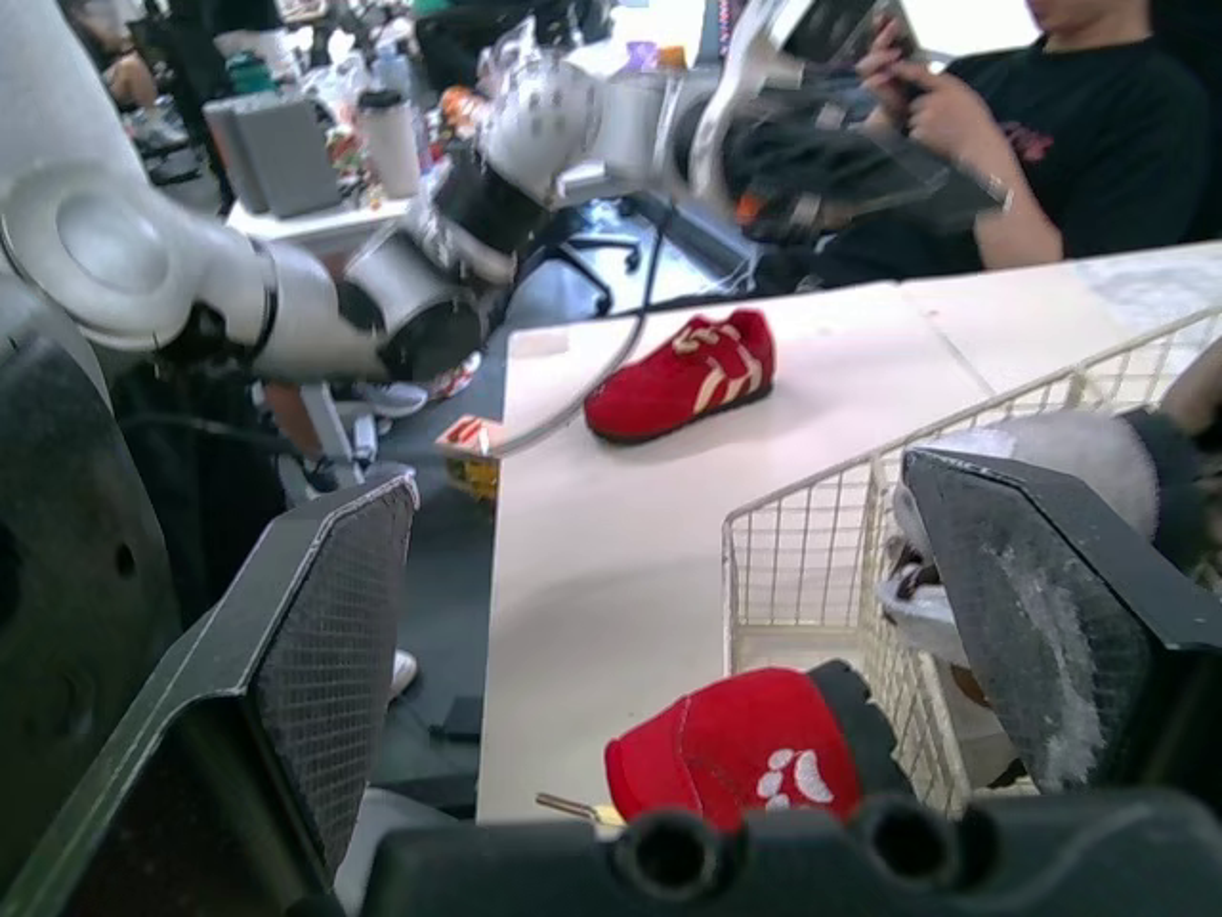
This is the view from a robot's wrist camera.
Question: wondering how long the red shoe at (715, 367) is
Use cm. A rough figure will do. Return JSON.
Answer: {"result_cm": 15}

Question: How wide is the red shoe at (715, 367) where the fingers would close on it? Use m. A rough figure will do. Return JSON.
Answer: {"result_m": 0.06}

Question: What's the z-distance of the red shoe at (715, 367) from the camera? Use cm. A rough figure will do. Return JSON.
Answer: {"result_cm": 56}

